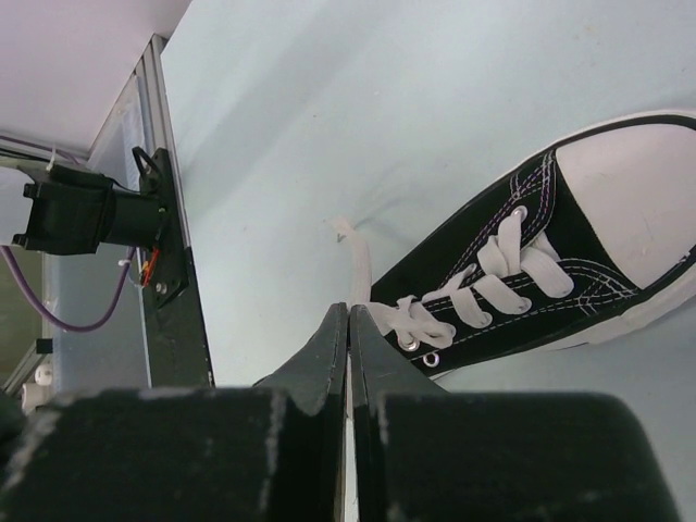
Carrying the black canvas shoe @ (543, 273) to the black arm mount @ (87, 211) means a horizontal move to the left in the frame.
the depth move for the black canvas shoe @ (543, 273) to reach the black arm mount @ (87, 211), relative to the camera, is farther
